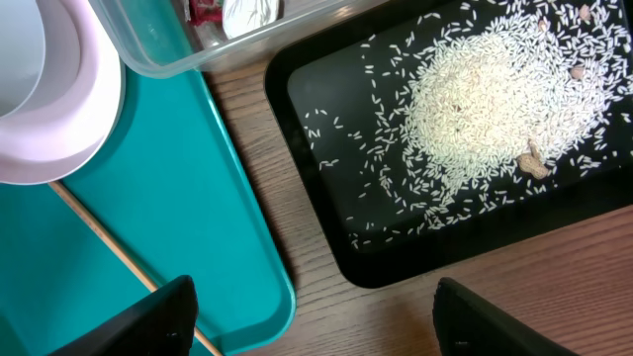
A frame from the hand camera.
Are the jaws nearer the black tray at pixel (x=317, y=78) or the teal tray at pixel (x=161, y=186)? Nearer: the black tray
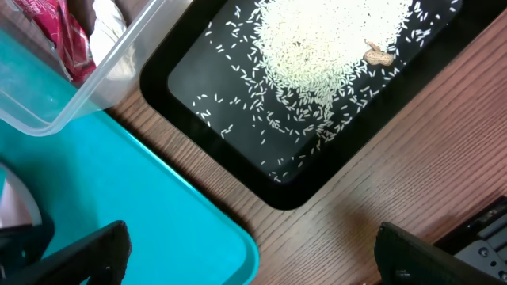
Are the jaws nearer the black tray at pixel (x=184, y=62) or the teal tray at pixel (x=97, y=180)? Nearer: the black tray
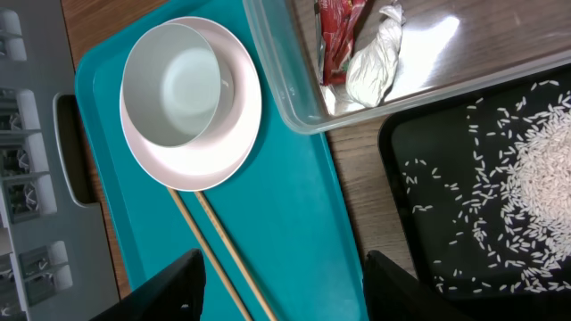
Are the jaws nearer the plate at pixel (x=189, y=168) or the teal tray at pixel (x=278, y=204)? Nearer: the teal tray
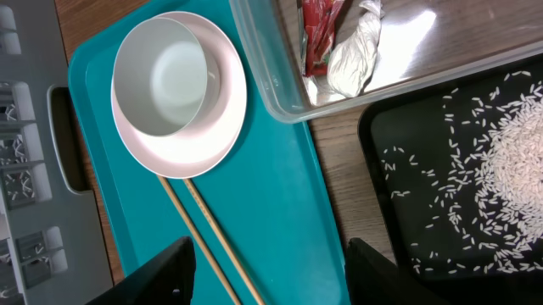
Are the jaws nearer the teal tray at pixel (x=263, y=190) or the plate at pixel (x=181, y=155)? Nearer: the teal tray
